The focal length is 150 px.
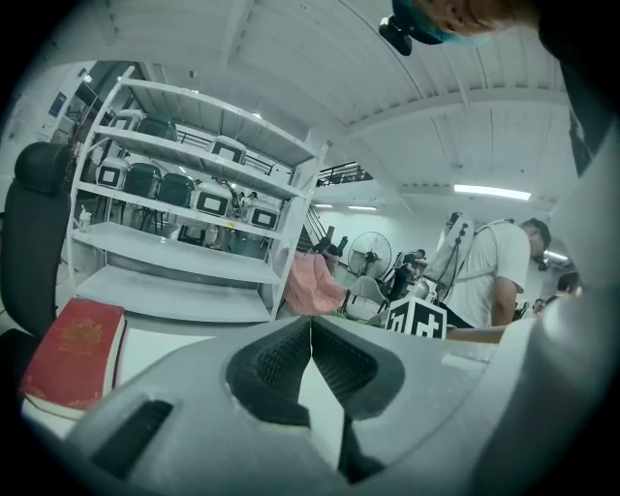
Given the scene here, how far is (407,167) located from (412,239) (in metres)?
2.44

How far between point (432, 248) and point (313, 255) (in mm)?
3714

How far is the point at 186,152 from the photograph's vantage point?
723 mm

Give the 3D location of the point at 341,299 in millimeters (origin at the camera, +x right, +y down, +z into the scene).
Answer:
(382, 676, 1701)

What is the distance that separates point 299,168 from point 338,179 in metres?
4.54

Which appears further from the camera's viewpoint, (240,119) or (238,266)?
(238,266)

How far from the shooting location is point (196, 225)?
7.479 ft

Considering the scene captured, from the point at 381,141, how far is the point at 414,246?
3253 millimetres

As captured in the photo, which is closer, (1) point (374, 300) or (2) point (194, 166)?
(2) point (194, 166)

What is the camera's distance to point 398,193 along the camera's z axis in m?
3.13

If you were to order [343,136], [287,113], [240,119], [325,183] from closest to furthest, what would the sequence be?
[240,119]
[287,113]
[343,136]
[325,183]

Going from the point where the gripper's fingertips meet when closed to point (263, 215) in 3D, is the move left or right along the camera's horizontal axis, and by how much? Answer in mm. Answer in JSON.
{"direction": "left", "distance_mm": 449}

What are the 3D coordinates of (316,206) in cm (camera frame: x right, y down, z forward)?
(28.8, -182.5, 685.6)

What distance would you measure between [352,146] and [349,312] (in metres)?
2.52

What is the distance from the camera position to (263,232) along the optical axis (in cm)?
117.8

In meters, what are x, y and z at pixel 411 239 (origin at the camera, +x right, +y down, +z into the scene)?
(3.123, -0.154, 3.990)

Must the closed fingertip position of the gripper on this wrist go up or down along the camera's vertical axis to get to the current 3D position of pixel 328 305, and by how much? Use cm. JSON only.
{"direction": "down", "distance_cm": 63.1}

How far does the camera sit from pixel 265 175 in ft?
3.53

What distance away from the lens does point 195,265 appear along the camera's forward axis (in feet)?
3.24

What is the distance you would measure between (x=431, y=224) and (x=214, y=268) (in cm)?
509.7

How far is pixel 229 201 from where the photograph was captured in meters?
1.09

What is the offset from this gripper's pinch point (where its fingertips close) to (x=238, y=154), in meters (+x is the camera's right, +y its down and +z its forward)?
(-0.608, -0.813, 0.929)

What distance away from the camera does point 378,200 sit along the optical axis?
467.4cm

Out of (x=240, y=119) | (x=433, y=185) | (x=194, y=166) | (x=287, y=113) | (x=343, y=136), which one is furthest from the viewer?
(x=433, y=185)

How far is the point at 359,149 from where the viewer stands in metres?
2.23

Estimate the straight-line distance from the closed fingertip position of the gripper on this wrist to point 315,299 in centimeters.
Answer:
138.4
